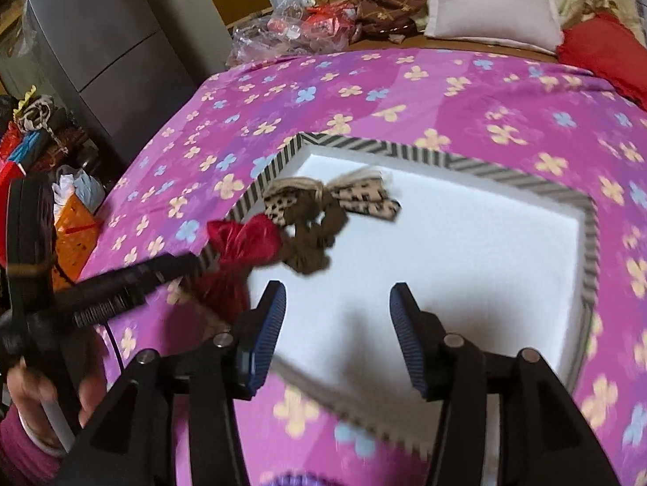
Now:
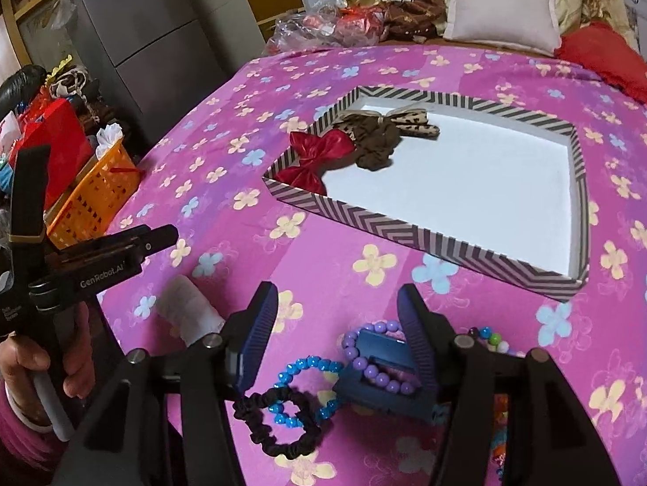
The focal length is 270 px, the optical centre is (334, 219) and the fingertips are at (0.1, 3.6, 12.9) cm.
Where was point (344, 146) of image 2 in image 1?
[269, 241]
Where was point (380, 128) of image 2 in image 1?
[317, 209]
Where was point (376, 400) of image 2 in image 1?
out of view
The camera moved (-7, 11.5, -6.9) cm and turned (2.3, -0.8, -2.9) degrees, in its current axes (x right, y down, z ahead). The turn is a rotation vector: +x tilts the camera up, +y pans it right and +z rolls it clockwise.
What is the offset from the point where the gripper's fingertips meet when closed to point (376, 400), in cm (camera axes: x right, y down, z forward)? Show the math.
Match in image 1: out of view, so can't triangulate
Estimated depth ≈ 13.3 cm
Right of the camera ≈ 2.5 cm
Down from the camera ≈ 10.8 cm
Offset = (right, down, depth) - fingertips = (2.5, 10.8, 13.3) - (0.1, 3.6, 12.9) = (2.4, 7.2, 0.4) cm
Would the fingertips close on that exact spot? no
